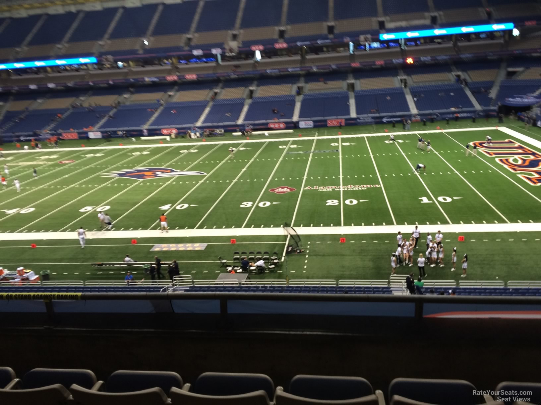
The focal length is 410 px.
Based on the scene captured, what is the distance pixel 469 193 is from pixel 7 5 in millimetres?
80078

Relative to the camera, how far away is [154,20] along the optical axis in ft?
222

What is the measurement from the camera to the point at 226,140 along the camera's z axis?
45.8 m

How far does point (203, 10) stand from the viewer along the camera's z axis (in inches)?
2680

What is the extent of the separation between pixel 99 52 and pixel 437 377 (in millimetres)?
70865

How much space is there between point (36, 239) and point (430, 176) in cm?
2353

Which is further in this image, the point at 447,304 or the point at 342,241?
the point at 342,241

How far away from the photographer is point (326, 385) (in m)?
2.84

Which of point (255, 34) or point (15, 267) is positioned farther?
point (255, 34)

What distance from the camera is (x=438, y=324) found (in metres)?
3.41

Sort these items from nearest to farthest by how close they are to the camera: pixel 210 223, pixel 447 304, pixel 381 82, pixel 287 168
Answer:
pixel 447 304, pixel 210 223, pixel 287 168, pixel 381 82

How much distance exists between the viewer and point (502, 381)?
3256mm

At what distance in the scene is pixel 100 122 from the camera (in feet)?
181

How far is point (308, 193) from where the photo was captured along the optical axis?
25141 millimetres

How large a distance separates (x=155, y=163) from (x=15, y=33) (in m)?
52.9

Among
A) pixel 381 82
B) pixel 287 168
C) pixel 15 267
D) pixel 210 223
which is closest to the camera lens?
pixel 15 267

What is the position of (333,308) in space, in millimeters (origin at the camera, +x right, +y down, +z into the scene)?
(565, 943, 3637)

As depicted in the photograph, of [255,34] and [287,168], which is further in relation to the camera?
[255,34]

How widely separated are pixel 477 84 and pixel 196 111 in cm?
3618

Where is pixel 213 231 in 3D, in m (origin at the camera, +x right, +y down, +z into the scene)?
(-2.88, 1.47, 20.70)

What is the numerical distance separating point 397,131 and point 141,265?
111ft

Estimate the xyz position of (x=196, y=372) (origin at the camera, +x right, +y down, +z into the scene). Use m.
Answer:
(-0.66, 1.51, 3.64)

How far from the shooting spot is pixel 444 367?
331 centimetres
